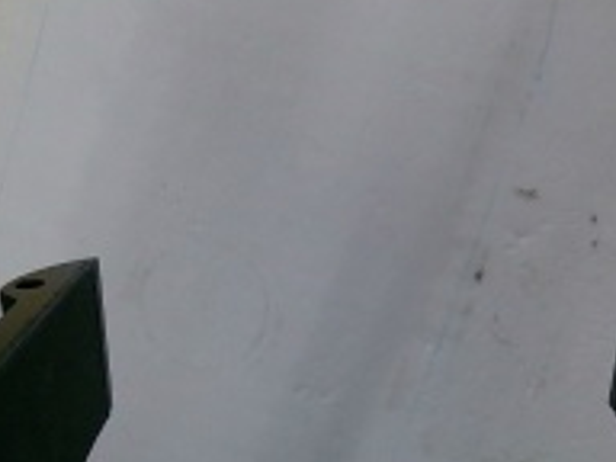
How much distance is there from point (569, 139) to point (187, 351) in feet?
0.507

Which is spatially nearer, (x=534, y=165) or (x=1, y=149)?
(x=534, y=165)

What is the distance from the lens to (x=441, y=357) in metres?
0.243

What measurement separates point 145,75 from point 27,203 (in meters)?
0.069

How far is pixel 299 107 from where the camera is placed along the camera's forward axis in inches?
9.89

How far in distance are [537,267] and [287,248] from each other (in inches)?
3.43

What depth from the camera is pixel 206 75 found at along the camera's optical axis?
25.7 cm

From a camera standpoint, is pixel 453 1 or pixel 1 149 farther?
pixel 1 149

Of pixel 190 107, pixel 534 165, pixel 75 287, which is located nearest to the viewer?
pixel 75 287

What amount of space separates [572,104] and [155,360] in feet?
0.572

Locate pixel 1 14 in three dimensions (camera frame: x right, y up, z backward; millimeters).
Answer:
(-118, 83, -271)

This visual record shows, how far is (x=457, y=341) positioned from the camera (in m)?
0.242

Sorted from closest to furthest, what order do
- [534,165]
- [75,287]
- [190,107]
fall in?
[75,287]
[534,165]
[190,107]

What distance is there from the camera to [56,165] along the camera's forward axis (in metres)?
0.268

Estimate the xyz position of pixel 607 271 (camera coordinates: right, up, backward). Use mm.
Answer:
(101, -14, -233)

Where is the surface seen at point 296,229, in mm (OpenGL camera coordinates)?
(-4, 0, -252)

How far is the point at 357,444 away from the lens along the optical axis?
0.815 feet

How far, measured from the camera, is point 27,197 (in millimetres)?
270

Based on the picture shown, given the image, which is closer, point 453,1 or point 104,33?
point 453,1

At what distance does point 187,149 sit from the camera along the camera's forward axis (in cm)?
25.9

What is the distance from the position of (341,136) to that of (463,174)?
0.146 feet

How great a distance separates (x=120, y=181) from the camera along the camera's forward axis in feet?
0.865

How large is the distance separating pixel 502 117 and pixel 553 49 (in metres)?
0.027
